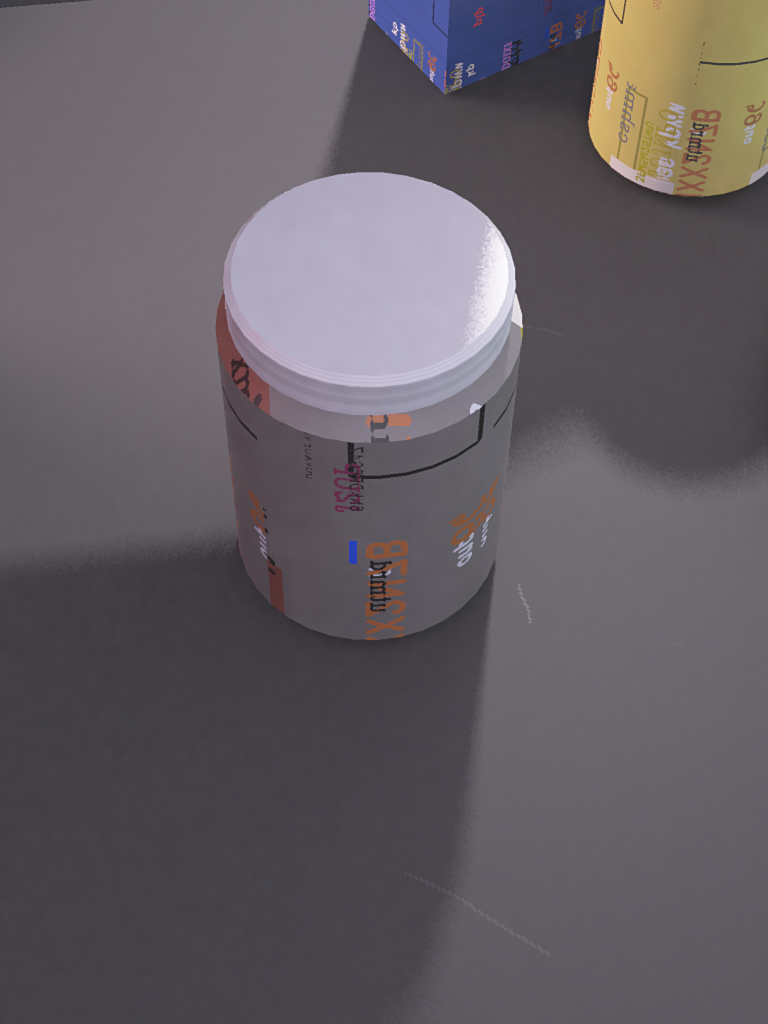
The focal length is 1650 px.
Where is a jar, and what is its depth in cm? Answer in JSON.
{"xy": [368, 400], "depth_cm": 40.6}
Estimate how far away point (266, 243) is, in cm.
42.6
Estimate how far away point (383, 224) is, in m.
0.431
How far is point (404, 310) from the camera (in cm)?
41.3
